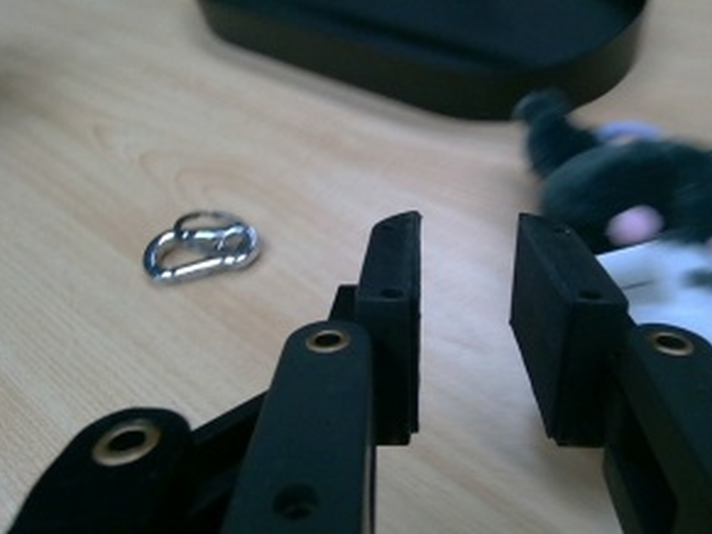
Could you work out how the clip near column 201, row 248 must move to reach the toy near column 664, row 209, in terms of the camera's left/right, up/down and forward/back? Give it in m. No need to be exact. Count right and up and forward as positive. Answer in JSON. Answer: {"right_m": 0.16, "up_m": 0.01, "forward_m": -0.07}
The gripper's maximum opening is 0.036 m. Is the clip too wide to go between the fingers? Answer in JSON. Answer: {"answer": true}
